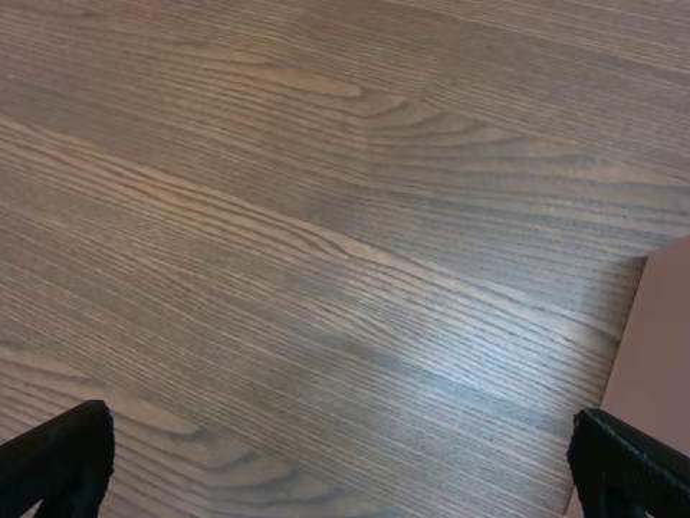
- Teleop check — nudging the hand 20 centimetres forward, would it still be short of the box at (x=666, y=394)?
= no
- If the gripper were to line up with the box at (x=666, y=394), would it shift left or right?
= right
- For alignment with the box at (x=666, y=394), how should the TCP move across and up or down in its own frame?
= right by 16.2 centimetres, down by 9.2 centimetres
